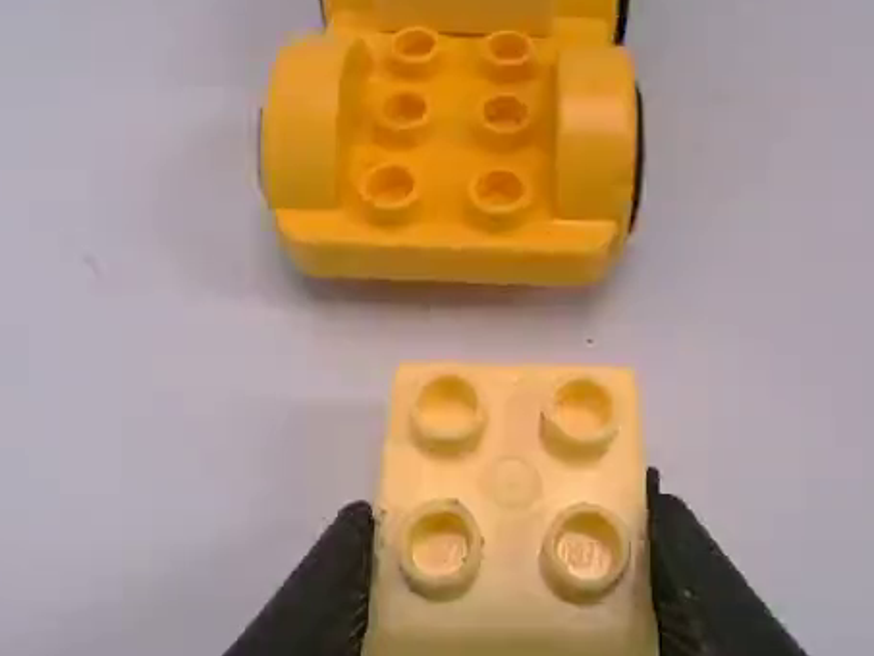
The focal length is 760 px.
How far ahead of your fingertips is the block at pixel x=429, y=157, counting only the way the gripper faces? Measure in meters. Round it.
About 0.04 meters
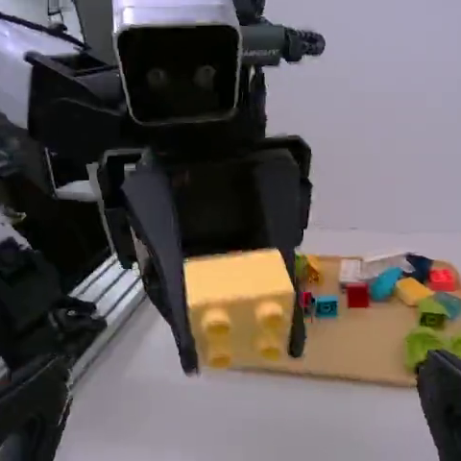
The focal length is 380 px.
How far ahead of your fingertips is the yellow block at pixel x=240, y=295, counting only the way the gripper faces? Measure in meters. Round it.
About 0.02 meters
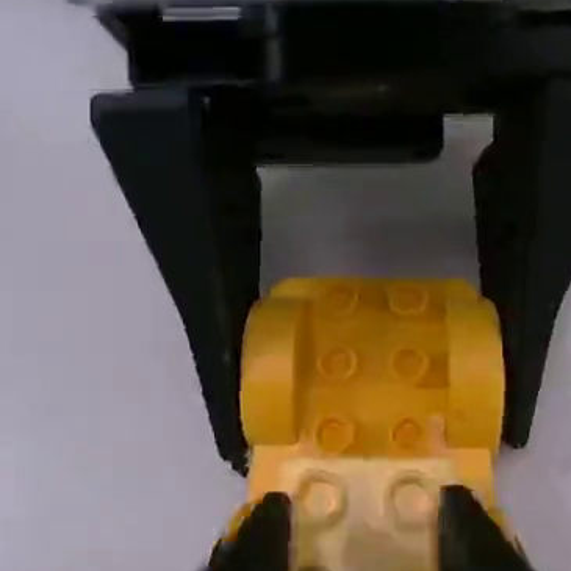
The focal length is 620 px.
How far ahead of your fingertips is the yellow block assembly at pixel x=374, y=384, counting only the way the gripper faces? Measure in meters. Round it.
About 0.03 meters
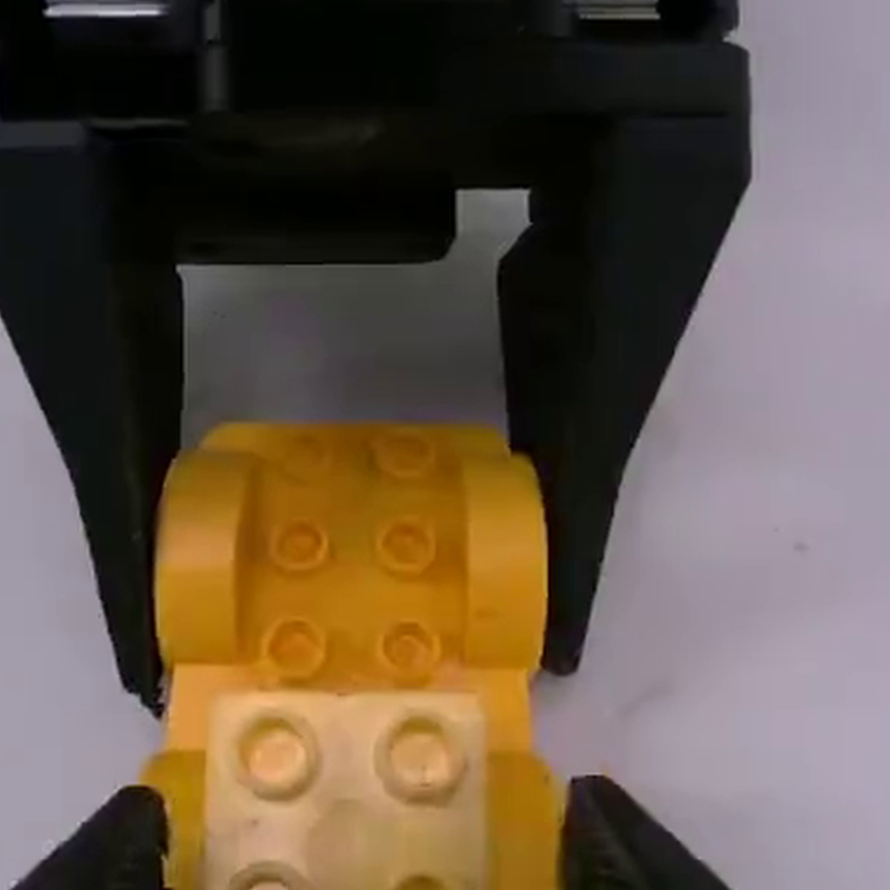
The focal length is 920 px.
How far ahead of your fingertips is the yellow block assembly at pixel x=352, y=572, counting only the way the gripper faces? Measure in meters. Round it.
About 0.05 meters
